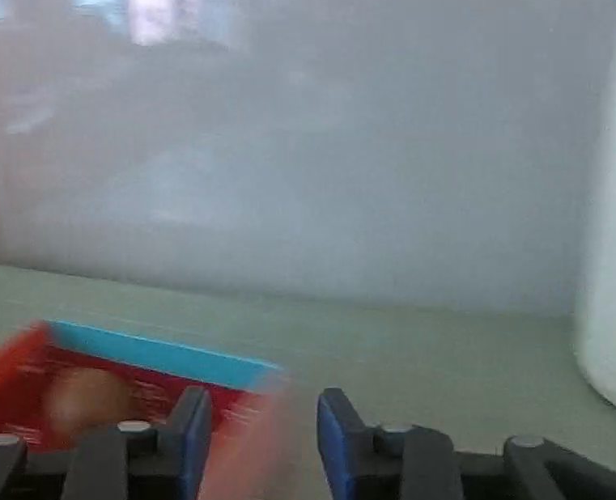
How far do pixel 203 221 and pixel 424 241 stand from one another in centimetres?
19.3

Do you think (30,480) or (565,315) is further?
(565,315)

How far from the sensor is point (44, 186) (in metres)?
0.58

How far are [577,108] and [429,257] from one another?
15.9 cm

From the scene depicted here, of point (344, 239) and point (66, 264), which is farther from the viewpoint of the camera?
point (66, 264)

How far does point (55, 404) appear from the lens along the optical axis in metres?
0.30

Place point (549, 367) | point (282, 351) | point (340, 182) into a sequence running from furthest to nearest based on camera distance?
1. point (340, 182)
2. point (282, 351)
3. point (549, 367)

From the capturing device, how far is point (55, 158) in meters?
0.56

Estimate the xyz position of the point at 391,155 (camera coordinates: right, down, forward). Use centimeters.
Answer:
(6.1, -6.9, 43.8)

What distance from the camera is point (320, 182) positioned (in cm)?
46.7

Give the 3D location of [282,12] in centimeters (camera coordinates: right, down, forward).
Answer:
(-1.7, -17.7, 42.7)

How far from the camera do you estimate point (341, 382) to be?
378 millimetres

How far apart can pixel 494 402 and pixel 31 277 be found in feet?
1.46

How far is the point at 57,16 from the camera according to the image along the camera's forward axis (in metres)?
0.50

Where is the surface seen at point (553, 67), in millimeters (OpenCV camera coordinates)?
(166, -123, 371)

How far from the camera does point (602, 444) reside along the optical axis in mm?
298

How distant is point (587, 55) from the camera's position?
35.9 cm

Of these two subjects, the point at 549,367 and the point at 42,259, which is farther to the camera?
the point at 42,259

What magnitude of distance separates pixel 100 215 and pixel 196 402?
488mm

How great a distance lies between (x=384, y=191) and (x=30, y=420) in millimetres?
297

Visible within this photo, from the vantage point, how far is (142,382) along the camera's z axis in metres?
0.34

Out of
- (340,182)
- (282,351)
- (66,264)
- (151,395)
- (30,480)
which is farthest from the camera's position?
(66,264)

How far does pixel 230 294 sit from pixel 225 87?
0.601ft
